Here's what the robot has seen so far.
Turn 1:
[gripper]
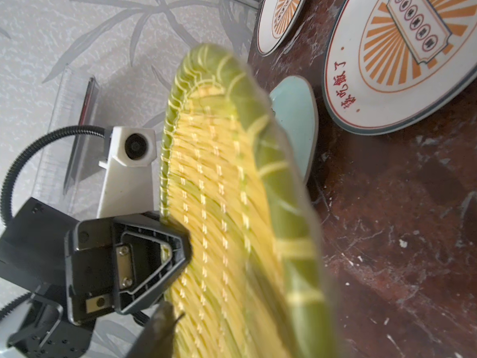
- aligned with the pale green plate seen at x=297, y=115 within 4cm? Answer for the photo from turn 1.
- No
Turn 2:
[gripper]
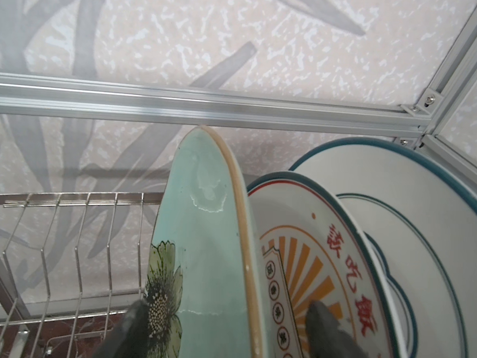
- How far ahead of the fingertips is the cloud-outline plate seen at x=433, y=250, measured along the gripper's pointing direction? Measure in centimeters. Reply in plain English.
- Looks like 3.9cm.
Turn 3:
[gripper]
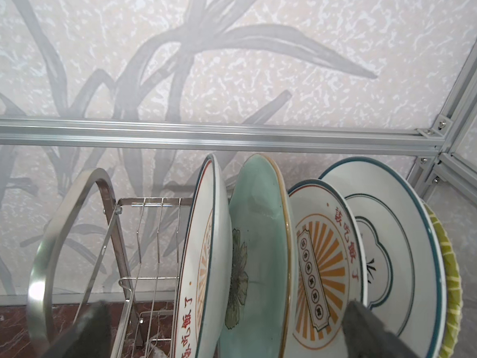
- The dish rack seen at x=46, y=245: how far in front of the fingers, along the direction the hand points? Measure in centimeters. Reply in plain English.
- About 9.5cm along the axis.
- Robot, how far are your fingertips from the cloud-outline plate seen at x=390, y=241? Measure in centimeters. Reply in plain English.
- The fingertips are 20.0cm from the cloud-outline plate seen at x=390, y=241.
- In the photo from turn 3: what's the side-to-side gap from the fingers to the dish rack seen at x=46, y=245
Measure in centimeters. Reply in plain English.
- It's 13.9cm left.
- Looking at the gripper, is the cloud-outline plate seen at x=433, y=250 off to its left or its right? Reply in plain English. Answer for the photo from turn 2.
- My answer: right.
